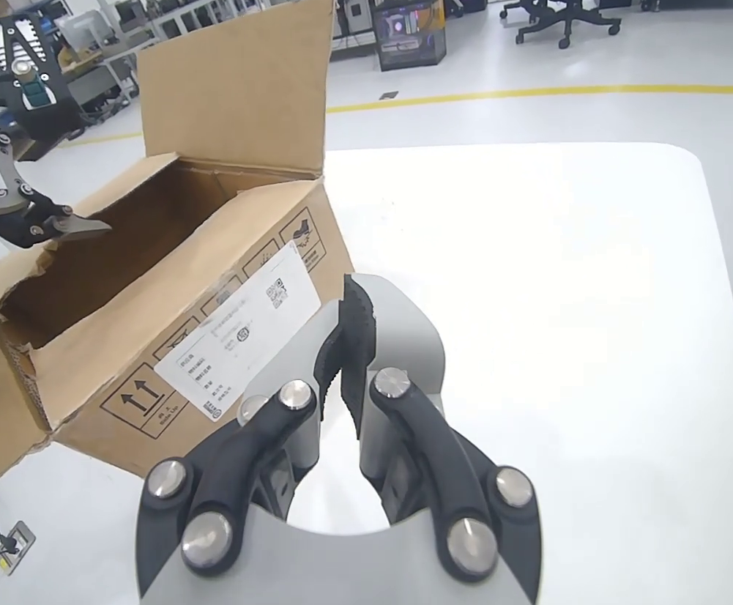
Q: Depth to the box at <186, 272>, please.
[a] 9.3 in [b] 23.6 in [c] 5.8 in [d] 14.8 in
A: a
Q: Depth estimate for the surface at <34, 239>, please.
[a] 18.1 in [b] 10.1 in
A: b
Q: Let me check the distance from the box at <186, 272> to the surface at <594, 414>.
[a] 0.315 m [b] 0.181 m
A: a
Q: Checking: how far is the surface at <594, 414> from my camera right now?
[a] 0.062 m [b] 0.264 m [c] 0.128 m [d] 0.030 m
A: b
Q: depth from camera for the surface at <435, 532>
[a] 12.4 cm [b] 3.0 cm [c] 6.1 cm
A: c
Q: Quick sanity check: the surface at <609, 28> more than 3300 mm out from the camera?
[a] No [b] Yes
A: a
